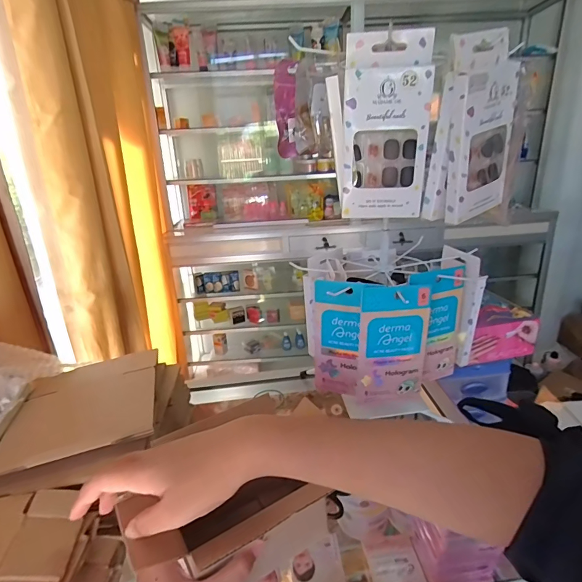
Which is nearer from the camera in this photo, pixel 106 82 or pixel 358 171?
pixel 358 171

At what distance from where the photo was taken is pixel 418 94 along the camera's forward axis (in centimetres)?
30.1

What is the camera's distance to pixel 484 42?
0.298m

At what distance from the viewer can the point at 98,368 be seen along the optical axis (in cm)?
53.8

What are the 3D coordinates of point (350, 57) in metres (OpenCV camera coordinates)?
(0.048, -0.188, 0.308)

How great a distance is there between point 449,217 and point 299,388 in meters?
0.388

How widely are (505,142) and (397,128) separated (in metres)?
0.102

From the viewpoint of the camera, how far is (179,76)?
5.740ft

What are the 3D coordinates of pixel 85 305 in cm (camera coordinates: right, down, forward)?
(-60.3, 4.3, 112.2)

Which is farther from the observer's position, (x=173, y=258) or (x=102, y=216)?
(x=173, y=258)

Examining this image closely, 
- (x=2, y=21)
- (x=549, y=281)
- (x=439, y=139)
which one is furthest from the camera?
(x=549, y=281)

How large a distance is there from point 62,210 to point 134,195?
1.300ft

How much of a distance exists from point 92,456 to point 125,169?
46.21 inches

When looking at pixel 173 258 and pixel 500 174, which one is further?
pixel 173 258

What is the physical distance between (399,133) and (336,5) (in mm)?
1742

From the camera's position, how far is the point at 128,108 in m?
1.320

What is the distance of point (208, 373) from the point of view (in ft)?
6.729

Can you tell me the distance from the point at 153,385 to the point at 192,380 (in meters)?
1.659

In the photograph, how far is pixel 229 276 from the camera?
1.934 metres

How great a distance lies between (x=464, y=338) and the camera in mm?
478

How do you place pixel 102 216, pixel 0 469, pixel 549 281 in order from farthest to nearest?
pixel 549 281, pixel 102 216, pixel 0 469

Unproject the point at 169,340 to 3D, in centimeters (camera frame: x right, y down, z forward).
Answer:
(-52.1, 21.1, 164.5)

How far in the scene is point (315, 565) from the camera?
539 millimetres
